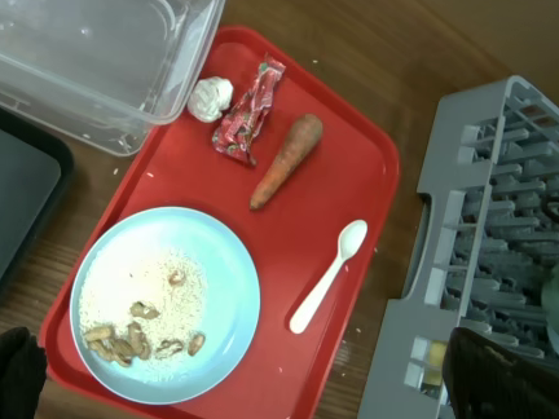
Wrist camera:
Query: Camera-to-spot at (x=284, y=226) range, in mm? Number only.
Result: 484
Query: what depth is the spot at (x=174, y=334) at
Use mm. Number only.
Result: 403
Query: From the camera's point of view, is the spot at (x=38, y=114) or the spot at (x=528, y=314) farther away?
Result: spot at (x=528, y=314)
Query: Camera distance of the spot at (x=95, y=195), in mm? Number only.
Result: 386
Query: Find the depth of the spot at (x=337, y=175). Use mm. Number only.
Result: 527
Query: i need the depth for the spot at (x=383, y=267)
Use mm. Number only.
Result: 553
